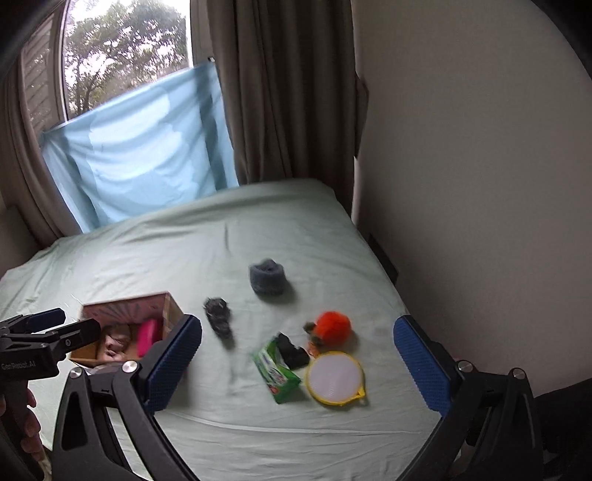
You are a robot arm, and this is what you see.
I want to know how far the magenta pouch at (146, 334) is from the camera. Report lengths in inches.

The estimated depth of the magenta pouch at (146, 334) from the camera is 16.2 inches.

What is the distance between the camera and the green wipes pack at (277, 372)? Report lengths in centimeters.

The green wipes pack at (277, 372) has a depth from the camera of 35.3 centimeters.

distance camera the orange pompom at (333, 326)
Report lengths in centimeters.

From the viewpoint of this photo, the orange pompom at (333, 326) is 40.9 centimeters away.

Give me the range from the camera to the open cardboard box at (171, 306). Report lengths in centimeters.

The distance between the lens and the open cardboard box at (171, 306) is 43.4 centimeters.

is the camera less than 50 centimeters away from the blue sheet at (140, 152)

no

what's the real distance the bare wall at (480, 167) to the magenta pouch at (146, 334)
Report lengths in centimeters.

The segment joining the bare wall at (480, 167) and the magenta pouch at (146, 334) has a length of 81.6 centimeters.

